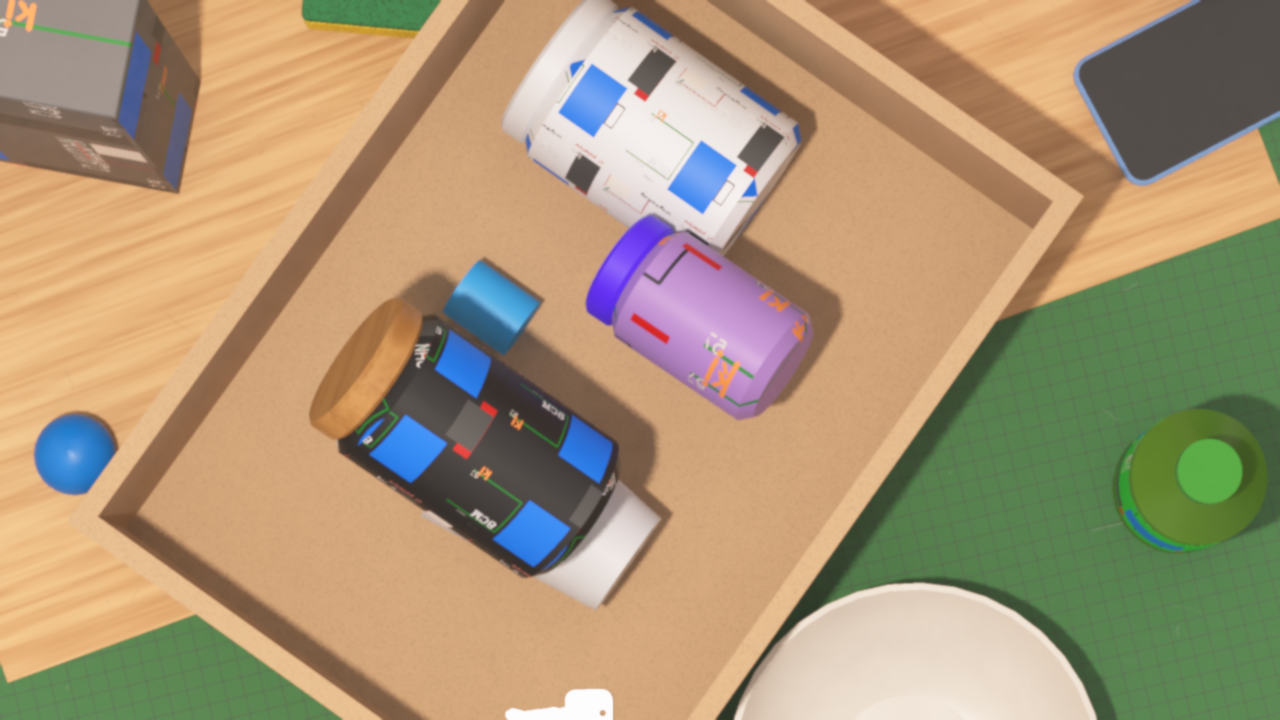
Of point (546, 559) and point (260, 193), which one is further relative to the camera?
point (260, 193)

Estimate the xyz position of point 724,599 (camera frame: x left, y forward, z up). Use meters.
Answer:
(-0.041, 2.323, -0.118)

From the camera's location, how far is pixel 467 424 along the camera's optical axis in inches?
85.12

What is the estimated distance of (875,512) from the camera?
2.330 m

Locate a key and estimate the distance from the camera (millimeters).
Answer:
(574, 708), 2315 millimeters

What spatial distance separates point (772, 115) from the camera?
2.275 meters

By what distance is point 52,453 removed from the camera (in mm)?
2295

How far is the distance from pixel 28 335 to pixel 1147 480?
1.826 ft

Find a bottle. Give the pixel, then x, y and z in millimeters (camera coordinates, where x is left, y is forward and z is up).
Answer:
(1190, 481), at (-255, 2194, -56)

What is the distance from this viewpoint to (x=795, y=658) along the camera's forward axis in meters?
2.289

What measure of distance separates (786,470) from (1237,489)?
0.237 metres

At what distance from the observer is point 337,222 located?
231.2 centimetres

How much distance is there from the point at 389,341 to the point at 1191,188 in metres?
0.437

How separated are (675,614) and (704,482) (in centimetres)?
6.6

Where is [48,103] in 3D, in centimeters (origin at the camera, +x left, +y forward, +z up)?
(25.9, 207.0, 11.2)

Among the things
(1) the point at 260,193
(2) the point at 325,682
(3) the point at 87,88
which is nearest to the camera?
(3) the point at 87,88

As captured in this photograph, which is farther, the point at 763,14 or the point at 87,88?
the point at 763,14

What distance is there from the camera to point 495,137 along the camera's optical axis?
2343 mm

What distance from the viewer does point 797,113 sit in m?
2.344
